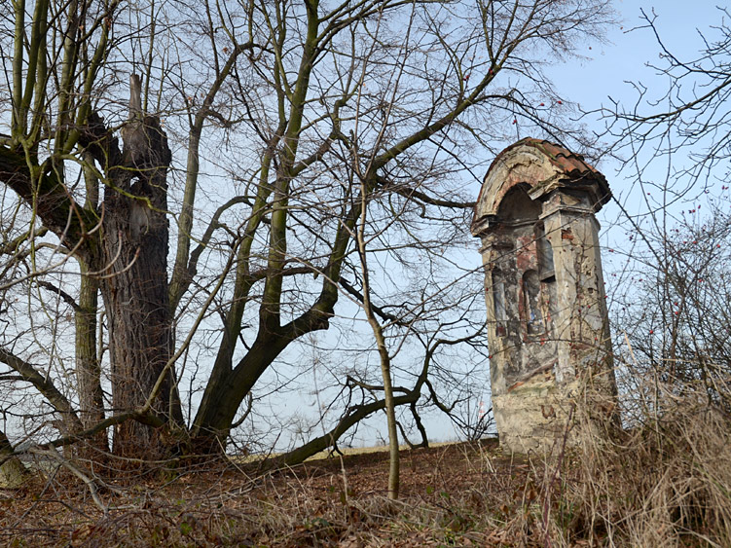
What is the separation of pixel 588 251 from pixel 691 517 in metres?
4.88

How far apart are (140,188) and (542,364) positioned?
577 centimetres

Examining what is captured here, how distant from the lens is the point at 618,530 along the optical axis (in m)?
3.77

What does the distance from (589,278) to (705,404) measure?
4.35m

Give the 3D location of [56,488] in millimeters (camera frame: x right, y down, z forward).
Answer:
(-3365, 2335, 7491)

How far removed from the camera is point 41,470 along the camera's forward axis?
6.84 m

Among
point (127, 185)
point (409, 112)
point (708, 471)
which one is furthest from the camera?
point (127, 185)

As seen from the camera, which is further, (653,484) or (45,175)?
(45,175)

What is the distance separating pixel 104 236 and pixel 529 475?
661cm

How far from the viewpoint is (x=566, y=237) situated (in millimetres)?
8403

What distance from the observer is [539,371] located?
29.5 feet

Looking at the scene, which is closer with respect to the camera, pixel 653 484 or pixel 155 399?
pixel 653 484

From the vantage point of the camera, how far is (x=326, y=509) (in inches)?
184

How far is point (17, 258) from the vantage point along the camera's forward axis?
10.00 feet

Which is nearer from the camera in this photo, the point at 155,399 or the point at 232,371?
the point at 155,399

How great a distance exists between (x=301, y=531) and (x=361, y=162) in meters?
3.11

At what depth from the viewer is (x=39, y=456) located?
6574 millimetres

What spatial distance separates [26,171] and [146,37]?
97.5 inches

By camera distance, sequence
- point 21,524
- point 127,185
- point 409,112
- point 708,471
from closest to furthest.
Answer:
point 708,471, point 21,524, point 409,112, point 127,185

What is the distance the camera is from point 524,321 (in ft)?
29.7

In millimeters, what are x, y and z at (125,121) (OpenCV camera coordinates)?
(-2908, -1848, 8325)

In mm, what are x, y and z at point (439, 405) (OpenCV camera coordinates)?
(1078, 1918, 10141)

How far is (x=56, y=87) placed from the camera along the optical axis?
8.56 metres
